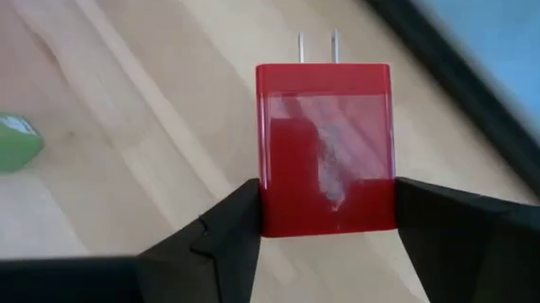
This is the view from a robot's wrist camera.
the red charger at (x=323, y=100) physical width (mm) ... 42
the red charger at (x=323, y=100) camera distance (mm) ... 97
